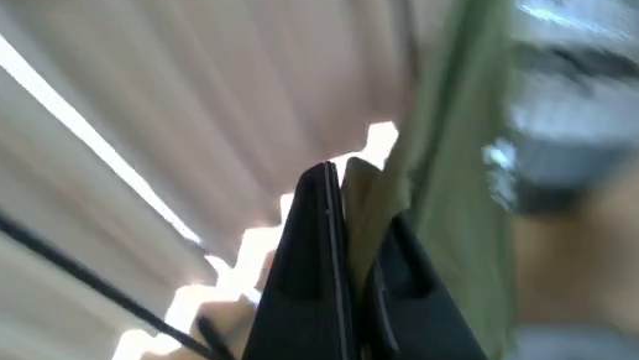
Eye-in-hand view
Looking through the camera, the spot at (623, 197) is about 41.4 inches away.
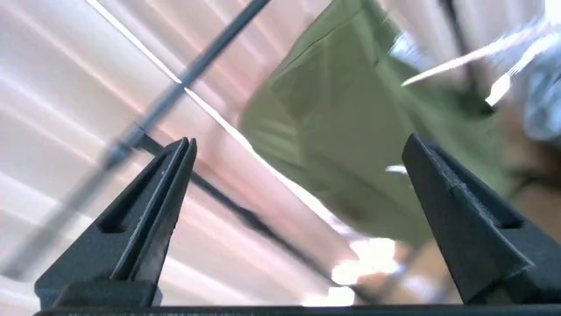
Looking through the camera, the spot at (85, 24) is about 23.1 inches away.
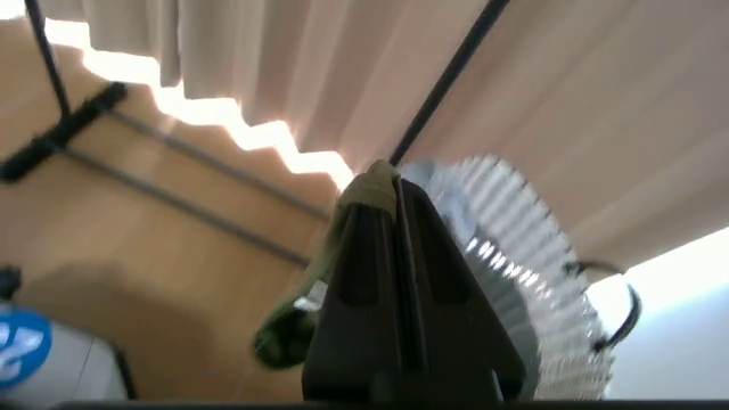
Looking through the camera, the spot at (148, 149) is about 36.2 inches away.
